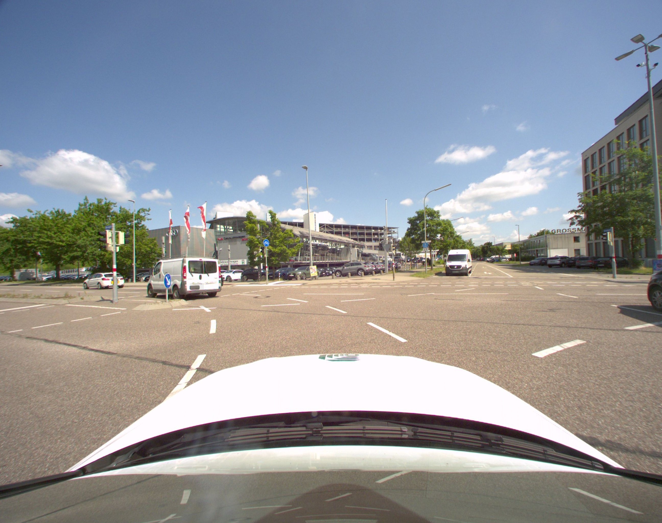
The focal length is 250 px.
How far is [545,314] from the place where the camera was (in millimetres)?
6428

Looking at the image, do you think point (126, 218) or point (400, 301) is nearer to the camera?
point (400, 301)

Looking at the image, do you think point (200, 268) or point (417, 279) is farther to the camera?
point (417, 279)

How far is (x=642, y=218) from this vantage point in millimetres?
21490

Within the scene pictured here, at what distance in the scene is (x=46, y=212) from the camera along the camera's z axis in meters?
32.8

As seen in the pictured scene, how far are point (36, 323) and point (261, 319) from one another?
7698 mm

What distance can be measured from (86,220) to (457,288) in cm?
4813

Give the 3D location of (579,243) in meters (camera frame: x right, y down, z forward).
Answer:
(66.56, -4.53, 67.50)

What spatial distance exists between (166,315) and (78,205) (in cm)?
4522

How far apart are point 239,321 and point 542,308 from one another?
347 inches

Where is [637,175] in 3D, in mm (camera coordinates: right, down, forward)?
(26105, -7186, 21389)

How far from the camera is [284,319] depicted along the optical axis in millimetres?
7100

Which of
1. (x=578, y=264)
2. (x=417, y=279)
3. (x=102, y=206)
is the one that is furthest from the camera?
(x=102, y=206)

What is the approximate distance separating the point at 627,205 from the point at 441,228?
50.8 ft

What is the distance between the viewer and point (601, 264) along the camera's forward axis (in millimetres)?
27397

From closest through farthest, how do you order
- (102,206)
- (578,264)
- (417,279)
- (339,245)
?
(417,279), (578,264), (102,206), (339,245)

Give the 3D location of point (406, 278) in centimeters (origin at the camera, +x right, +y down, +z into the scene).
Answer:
(643, 167, 2237)

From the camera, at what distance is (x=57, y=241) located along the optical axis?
32.9 meters

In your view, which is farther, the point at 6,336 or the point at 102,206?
the point at 102,206

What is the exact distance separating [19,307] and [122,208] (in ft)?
118

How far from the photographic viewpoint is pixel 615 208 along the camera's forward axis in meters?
23.1

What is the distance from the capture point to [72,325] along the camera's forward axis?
752 centimetres

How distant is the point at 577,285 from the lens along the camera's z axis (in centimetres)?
1312
